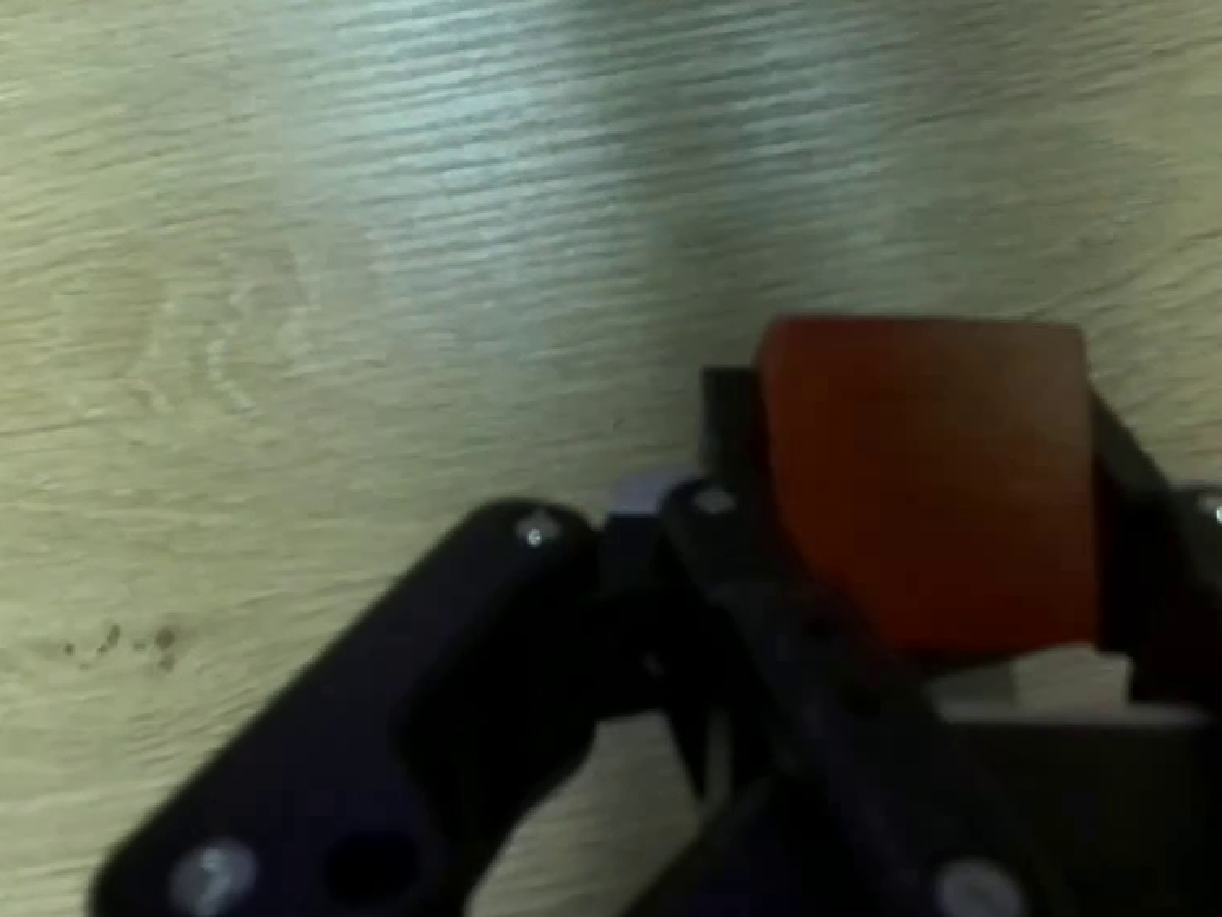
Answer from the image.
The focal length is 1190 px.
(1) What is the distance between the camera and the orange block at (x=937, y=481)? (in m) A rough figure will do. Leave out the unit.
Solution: 0.14
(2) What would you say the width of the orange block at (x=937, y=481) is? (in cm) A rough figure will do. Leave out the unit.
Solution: 4
